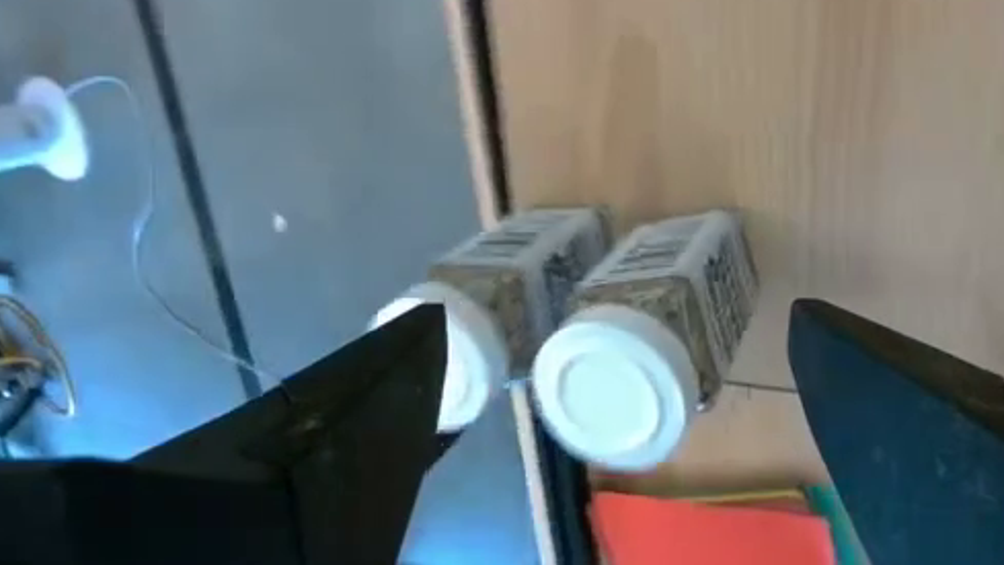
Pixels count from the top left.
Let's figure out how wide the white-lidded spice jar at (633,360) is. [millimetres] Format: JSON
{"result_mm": 50}
